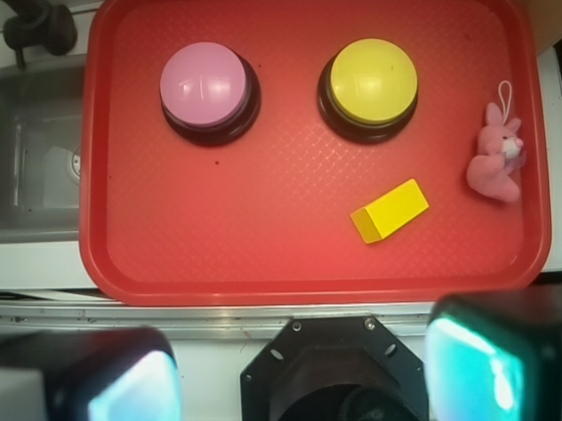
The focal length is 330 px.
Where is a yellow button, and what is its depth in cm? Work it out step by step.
Position in the image: (374, 77)
Edges: (342, 50), (403, 111)
Size in the image = sqrt((403 - 342)^2 + (111 - 50)^2) = 86 px
True size ≈ 6.9 cm
Distance from the camera = focal length * true size / size in the image = 330 * 6.9 / 86 = 26.5 cm
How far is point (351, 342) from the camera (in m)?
0.266
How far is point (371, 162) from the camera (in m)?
0.295
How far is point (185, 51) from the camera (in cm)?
25.8
